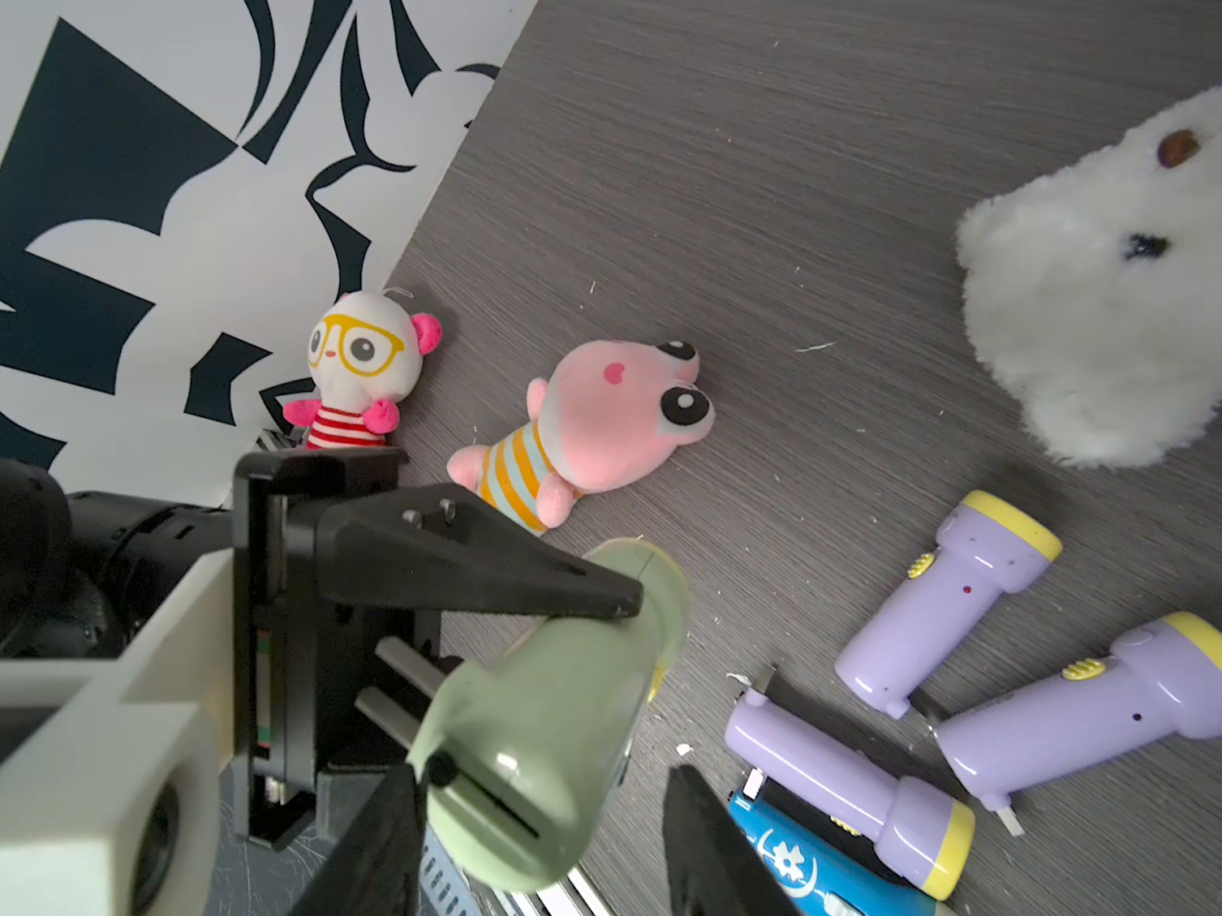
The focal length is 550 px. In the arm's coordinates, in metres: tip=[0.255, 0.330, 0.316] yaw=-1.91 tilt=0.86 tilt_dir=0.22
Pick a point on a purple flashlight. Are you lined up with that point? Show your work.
Purple flashlight: pixel (1001, 549)
Where the gripper would land if it went straight down: (557, 789)
Offset right in the image ≈ 0.102 m
Offset up in the image ≈ 0.060 m
Image right, in the arm's axes = (cos(yaw), sin(yaw)) = (cos(-1.91), sin(-1.91)) = (-0.333, -0.943)
Image up, in the arm's axes = (-sin(yaw), cos(yaw)) = (0.943, -0.333)
Move = offset right × image right + offset up × image up = 0.102 × (-0.333, -0.943) + 0.060 × (0.943, -0.333) = (0.023, -0.116) m
New position = tip + move = (0.255, 0.330) + (0.023, -0.116) = (0.278, 0.214) m
Length of the move = √(0.023² + (-0.116)²) = 0.118 m
Lined up (within 0.02 m)? 0.118 ≥ 0.02, so no
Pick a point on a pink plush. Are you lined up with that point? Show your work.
Pink plush: pixel (617, 407)
Where the gripper would land if it went straight down: (557, 789)
Offset right in the image ≈ -0.083 m (as if seen from straight overhead; perspective puts the point's pixel right of the landing spot)
Offset up in the image ≈ 0.148 m
Image right, in the arm's axes = (cos(yaw), sin(yaw)) = (cos(-1.91), sin(-1.91)) = (-0.333, -0.943)
Image up, in the arm's axes = (-sin(yaw), cos(yaw)) = (0.943, -0.333)
Move = offset right × image right + offset up × image up = -0.083 × (-0.333, -0.943) + 0.148 × (0.943, -0.333) = (0.167, 0.029) m
New position = tip + move = (0.255, 0.330) + (0.167, 0.029) = (0.422, 0.359) m
Length of the move = √(0.167² + 0.029²) = 0.169 m
Lined up (within 0.02 m)? 0.169 ≥ 0.02, so no
